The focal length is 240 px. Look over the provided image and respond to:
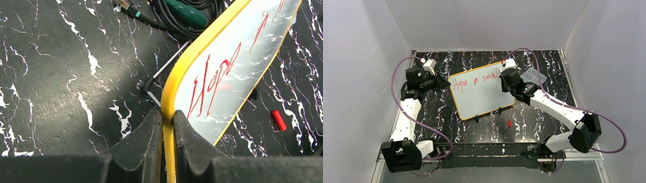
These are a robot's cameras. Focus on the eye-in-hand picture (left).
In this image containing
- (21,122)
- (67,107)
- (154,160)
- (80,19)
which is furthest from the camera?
(80,19)

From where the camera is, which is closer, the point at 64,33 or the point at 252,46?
the point at 252,46

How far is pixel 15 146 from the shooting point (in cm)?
28.8

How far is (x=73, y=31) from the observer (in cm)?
34.1

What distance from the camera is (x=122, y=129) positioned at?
347mm

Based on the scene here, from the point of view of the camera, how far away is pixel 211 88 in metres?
0.184

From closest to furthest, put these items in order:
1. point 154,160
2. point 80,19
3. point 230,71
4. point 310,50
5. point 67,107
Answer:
point 154,160
point 230,71
point 67,107
point 80,19
point 310,50

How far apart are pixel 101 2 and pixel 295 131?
46.0 cm

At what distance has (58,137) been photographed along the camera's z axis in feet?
1.017

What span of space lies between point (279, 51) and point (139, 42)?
13.25 inches

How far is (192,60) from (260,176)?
94 millimetres

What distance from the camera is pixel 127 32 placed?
37.7 centimetres

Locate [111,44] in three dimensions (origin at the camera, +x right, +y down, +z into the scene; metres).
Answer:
(-0.073, -0.070, 0.363)

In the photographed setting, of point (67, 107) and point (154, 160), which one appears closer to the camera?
point (154, 160)

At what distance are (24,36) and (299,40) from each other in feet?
1.906

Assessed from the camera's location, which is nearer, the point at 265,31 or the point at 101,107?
the point at 265,31

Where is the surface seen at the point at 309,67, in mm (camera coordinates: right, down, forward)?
(361, -59, 573)

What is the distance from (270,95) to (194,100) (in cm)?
38.8

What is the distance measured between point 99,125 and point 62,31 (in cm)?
13.9

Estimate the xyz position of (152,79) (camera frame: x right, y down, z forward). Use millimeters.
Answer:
(-13, -19, 376)

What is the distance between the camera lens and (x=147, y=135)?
0.316 feet

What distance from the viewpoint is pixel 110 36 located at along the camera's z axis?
14.34 inches

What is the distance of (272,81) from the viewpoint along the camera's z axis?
503mm
